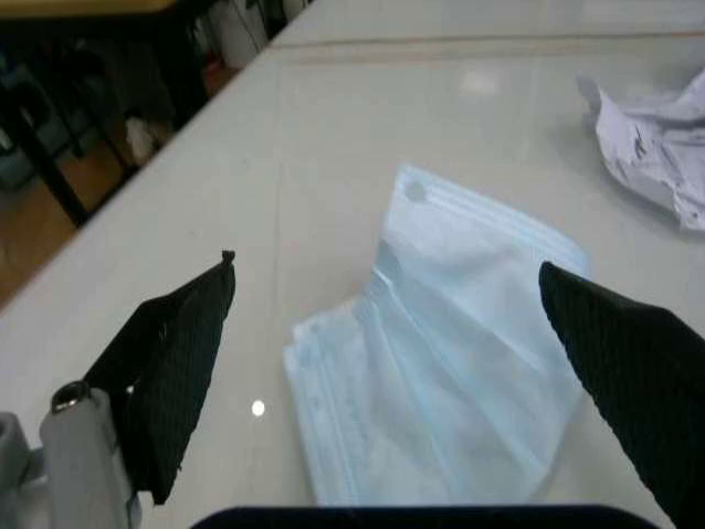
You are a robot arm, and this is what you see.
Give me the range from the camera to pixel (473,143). 22.4 centimeters
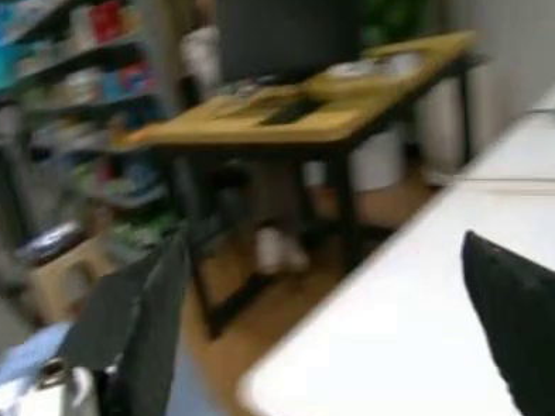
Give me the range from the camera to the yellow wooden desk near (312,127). 121.1 centimeters
